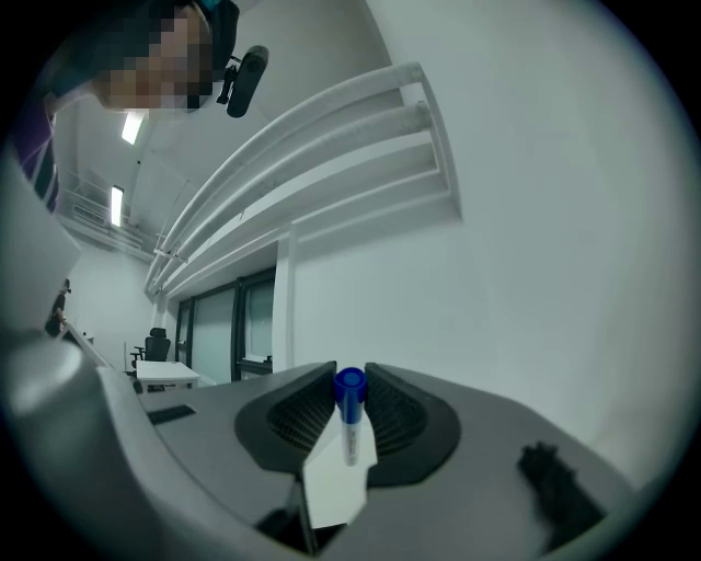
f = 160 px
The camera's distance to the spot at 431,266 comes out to 666 mm.
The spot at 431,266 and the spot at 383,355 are 422 mm apart.
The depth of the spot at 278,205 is 1066 mm.
